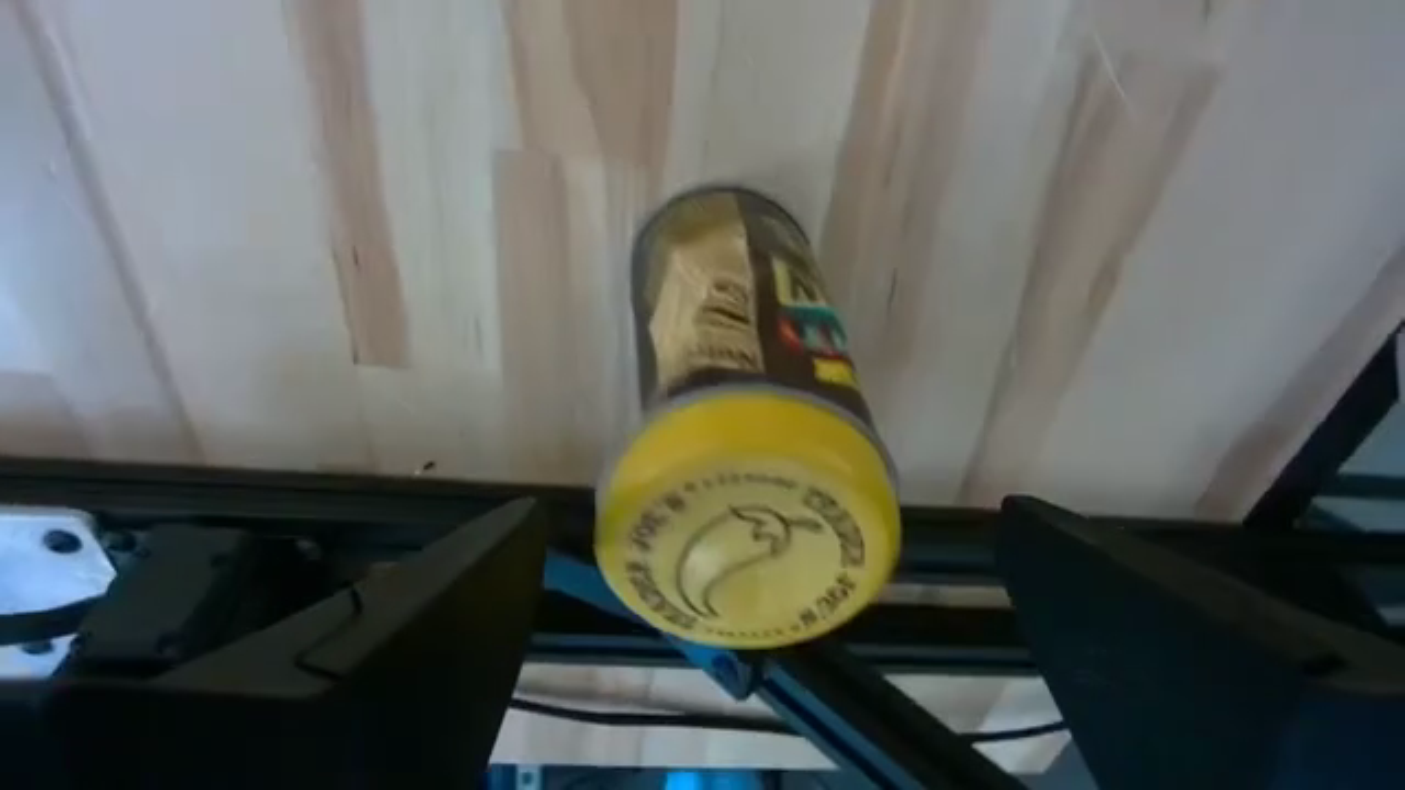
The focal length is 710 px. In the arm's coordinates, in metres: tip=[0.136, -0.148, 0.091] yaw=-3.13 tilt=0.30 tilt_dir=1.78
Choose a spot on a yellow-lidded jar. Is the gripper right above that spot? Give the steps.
Yellow-lidded jar: at (745, 475)
Going straight down, the gripper lands at: (774, 525)
Gap right in the image: about -0.005 m
Gap up in the image: about 0.010 m
Image right, in the arm's axes = (cos(yaw), sin(yaw)) = (cos(-3.13), sin(-3.13)) = (-1.000, -0.012)
Image up, in the arm's axes = (-sin(yaw), cos(yaw)) = (0.012, -1.000)
Move = gap right * image right + gap up * image up = -0.005 * (-1.000, -0.012) + 0.010 * (0.012, -1.000) = (0.005, -0.010) m
Target = tip + move = (0.136, -0.148) + (0.005, -0.010) = (0.141, -0.158) m
Distance to move = sqrt(0.005^2 + (-0.010)^2) = 0.011 m
Lined up (within 0.02 m)? 0.011 < 0.02, so yes
